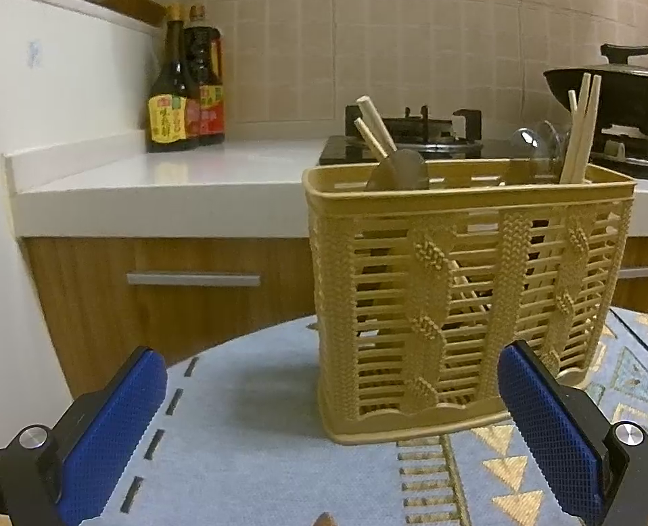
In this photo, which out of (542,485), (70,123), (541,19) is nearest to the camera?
(542,485)

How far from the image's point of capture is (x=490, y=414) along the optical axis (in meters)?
0.23

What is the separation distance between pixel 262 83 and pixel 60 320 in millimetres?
662

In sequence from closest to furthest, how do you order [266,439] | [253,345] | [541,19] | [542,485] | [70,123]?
1. [542,485]
2. [266,439]
3. [253,345]
4. [70,123]
5. [541,19]

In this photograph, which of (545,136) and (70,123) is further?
(70,123)

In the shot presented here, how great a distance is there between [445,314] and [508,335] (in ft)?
0.14

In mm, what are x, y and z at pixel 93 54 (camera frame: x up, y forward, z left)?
(305, 496, 349)

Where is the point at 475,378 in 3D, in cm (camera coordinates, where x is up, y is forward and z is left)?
(-6.4, 21.1, -8.2)

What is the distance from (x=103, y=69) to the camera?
0.53m

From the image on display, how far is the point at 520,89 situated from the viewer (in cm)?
83.3

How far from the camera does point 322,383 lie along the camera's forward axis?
23.0 centimetres

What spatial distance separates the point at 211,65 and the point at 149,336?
22.09 inches

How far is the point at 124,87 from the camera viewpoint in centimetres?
60.2

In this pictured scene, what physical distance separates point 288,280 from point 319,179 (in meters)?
0.18

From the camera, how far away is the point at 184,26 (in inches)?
27.25

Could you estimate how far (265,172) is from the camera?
0.41 meters

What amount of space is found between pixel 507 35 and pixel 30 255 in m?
1.00

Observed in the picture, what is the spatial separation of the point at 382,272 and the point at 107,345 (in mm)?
393

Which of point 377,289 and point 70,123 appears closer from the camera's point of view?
point 377,289

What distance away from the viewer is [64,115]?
454mm

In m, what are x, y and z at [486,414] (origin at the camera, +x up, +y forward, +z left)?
(-0.092, 0.224, -0.096)

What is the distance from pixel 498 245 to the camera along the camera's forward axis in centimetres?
18.0
